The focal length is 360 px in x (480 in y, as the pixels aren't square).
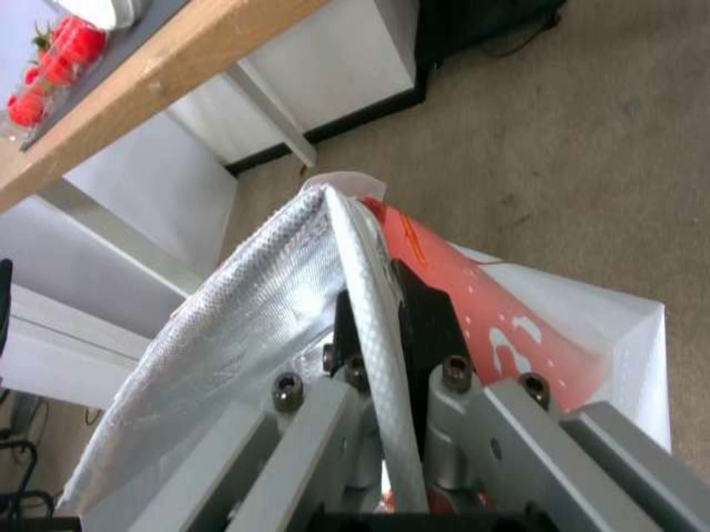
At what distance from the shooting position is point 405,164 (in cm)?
105.8

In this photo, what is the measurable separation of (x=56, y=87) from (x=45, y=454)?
2017mm

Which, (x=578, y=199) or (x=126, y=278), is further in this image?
(x=126, y=278)

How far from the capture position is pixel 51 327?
0.932m

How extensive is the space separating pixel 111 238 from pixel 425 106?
866 mm

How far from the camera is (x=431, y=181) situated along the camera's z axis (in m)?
0.988

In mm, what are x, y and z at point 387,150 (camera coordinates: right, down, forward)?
(96, -282, 1122)

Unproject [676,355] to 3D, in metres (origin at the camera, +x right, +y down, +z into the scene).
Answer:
(0.517, 0.102, 0.576)

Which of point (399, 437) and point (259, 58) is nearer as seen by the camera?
point (399, 437)

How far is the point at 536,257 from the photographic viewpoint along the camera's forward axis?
2.508 ft

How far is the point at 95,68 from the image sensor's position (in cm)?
33.1

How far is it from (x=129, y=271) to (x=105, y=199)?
201 mm

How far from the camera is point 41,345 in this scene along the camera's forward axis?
916 mm

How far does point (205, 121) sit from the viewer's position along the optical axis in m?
1.359

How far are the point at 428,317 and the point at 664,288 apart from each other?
721 mm

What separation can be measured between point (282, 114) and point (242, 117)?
219 millimetres

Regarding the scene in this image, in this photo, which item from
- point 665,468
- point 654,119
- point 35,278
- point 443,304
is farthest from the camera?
point 35,278

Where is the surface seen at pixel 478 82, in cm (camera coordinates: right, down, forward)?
(34.3, -39.8, 100.6)

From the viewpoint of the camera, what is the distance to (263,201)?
55.70 inches

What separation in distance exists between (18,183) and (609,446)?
58.5 centimetres

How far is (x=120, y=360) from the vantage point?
3.507 feet

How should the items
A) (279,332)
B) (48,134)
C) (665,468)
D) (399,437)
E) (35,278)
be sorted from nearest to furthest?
(665,468) → (399,437) → (279,332) → (48,134) → (35,278)

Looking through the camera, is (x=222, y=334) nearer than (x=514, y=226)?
Yes
